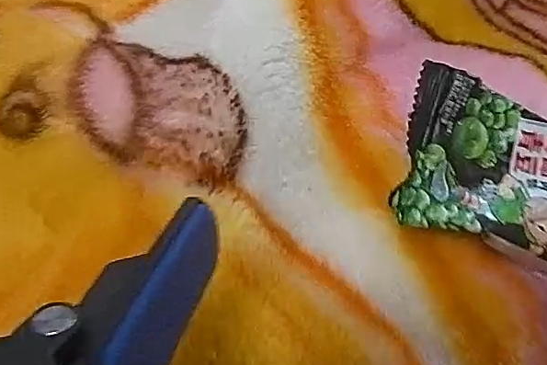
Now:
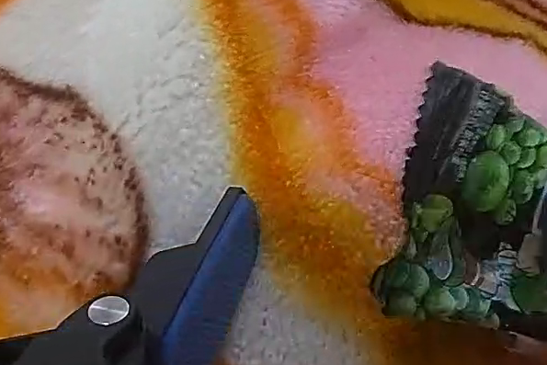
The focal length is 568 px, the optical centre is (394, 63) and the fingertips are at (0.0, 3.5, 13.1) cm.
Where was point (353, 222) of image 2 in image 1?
[386, 155]
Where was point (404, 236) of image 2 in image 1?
[411, 170]
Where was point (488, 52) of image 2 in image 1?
[494, 64]
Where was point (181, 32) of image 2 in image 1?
[276, 23]
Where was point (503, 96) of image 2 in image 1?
[473, 78]
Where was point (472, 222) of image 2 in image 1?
[463, 165]
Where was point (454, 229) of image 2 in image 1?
[449, 169]
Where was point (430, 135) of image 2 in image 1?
[425, 103]
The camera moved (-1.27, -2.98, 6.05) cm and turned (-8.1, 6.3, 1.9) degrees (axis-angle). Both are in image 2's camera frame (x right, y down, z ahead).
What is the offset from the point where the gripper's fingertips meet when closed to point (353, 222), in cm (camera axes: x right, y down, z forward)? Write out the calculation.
Same point in image 1: (386, 155)
Lens distortion: small
Without the rotation = (386, 155) rotated by (8.1, -6.3, -1.9) degrees = (325, 75)
Disparity in y = 75 − 222 = -147 px
Pixels from centre = 75 − 63 = 12 px
Depth = (focal length × move down − pixels from centre × move ahead) ÷ disparity = (568 × (-2.98) − 12 × 6.05) ÷ (-147) = (-1692.64 − 72.6) ÷ (-147) = -1765.24 ÷ (-147) = 12.0 cm
Right of the camera = (x − centre x) × depth ÷ focal length = (353 − 394) × 12.0 ÷ 568 = -0.9 cm
Down from the camera = (y − centre y) × depth ÷ focal length = (222 − 63) × 12.0 ÷ 568 = 3.4 cm
From the fingertips = (right, down, depth) − fingertips = (-0.9, 3.4, 12.0) − (0.0, 3.5, 13.1) = (-0.9, -0.1, -1.1) cm
Between the fingers? yes
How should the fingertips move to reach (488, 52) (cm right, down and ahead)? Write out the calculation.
Same point in image 1: (494, 64)
Lens distortion: small
Without the rotation = (494, 64) rotated by (8.1, -6.3, -1.9) degrees = (430, -19)
Disparity in y = -19 − 52 = -71 px
Pixels from centre = -19 − 63 = -82 px
Depth = (focal length × move down − pixels from centre × move ahead) ÷ disparity = (568 × (-2.98) − (-82) × 6.05) ÷ (-71) = (-1692.64 − (-496.1)) ÷ (-71) = -1196.54 ÷ (-71) = 16.9 cm
Right of the camera = (x − centre x) × depth ÷ focal length = (488 − 394) × 16.9 ÷ 568 = 2.8 cm
Down from the camera = (y − centre y) × depth ÷ focal length = (52 − 63) × 16.9 ÷ 568 = -0.3 cm
From the fingertips = (right, down, depth) − fingertips = (2.8, -0.3, 16.9) − (0.0, 3.5, 13.1) = (2.8, -3.8, 3.8) cm
Between the fingers? no
